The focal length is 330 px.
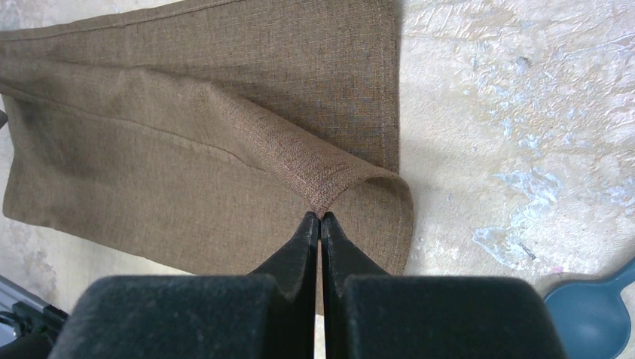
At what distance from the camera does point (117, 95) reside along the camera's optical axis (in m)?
0.29

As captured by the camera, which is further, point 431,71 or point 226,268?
point 226,268

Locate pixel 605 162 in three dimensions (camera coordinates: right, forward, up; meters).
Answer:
(0.143, 0.158, 0.008)

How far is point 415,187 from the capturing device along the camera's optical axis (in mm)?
202

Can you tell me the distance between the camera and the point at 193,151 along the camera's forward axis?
28.1 cm

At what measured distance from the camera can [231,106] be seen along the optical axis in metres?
0.22

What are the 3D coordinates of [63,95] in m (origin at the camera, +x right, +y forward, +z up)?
(-0.260, 0.337, 0.086)

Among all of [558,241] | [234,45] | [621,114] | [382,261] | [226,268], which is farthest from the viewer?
[226,268]

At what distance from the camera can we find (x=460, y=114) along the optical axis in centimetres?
18.3

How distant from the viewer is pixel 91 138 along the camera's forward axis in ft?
1.11

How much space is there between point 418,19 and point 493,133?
0.08m

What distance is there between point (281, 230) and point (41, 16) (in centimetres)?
33.2

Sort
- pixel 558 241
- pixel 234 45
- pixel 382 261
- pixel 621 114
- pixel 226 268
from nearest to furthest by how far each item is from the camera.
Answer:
pixel 621 114, pixel 558 241, pixel 382 261, pixel 234 45, pixel 226 268

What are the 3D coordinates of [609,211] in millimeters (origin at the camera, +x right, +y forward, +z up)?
(148, 161, -16)

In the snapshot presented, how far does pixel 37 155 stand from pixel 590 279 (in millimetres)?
535

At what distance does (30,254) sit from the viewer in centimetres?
45.8

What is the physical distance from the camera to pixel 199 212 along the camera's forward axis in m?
0.29

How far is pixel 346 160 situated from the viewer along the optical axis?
0.572 ft

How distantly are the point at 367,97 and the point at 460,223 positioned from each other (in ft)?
0.31

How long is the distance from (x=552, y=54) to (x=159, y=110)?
278mm

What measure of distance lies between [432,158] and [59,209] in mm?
425

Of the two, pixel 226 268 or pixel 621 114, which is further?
pixel 226 268
